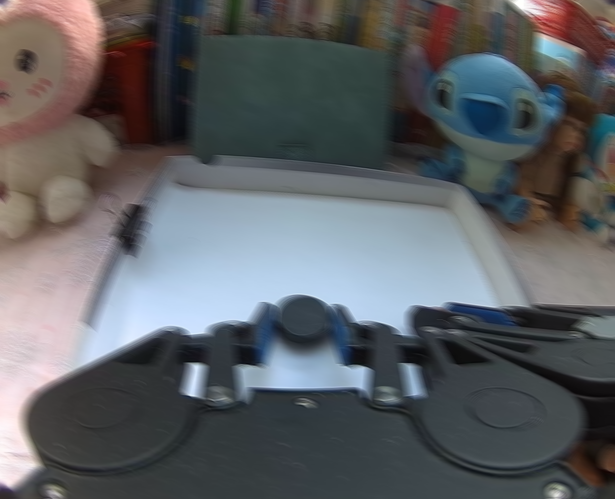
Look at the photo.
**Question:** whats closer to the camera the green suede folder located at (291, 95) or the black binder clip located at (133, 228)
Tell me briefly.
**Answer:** The black binder clip is the nearer one.

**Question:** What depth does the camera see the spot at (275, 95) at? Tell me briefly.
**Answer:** About 26.1 cm from the camera.

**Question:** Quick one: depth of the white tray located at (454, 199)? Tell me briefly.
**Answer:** Looks like 28.1 cm.

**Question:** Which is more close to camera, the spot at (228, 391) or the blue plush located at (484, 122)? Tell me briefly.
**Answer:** It looks like the spot at (228, 391) is nearer.

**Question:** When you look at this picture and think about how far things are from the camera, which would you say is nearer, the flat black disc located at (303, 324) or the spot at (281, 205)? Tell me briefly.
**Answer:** It's the flat black disc located at (303, 324).

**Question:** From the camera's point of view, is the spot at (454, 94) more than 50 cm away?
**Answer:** no

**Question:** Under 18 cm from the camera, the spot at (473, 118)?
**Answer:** no

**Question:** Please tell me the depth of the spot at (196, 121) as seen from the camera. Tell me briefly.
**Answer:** About 25.3 cm.

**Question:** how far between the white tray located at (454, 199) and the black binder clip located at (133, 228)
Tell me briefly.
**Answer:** Looks like 30.2 cm.

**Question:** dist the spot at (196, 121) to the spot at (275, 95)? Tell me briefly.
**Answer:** Around 8.3 cm.

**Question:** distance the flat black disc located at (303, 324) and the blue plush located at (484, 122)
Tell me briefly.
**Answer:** I get 25.9 cm.

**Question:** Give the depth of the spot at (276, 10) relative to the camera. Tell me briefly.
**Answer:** Depth: 24.8 cm.

